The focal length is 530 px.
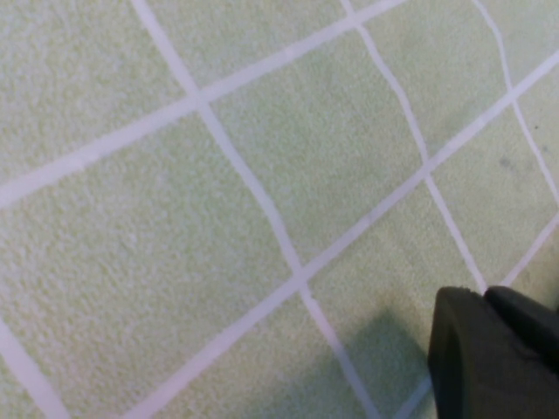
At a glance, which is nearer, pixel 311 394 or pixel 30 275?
pixel 30 275

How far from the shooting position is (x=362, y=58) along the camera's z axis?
0.400ft

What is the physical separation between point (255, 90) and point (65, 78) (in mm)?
36

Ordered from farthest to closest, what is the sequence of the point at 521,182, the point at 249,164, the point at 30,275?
the point at 521,182 → the point at 249,164 → the point at 30,275

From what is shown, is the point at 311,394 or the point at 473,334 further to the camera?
the point at 311,394

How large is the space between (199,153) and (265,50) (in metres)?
0.028

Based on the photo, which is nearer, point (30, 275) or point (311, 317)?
point (30, 275)

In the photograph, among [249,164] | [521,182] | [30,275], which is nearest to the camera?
[30,275]

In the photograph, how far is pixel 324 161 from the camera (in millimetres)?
112

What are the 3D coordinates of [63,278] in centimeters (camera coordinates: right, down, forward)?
(-3.3, 0.9, 8.1)

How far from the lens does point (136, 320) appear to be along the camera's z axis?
86mm

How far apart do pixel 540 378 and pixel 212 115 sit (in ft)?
0.223

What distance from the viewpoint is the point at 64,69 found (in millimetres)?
85

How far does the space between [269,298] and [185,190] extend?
0.026m

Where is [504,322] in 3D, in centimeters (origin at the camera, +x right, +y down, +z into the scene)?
(3.8, 1.8, 8.9)

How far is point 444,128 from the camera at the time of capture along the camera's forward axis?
13.5cm

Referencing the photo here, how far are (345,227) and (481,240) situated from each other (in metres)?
0.047

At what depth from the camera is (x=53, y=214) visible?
82 millimetres

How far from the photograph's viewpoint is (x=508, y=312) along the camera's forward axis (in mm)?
96

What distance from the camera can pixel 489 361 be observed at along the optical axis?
0.227 feet

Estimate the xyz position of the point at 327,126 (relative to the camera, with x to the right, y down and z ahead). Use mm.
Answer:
(11, -20, 114)

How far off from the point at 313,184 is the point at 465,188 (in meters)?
0.051

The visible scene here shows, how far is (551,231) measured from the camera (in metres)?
0.157
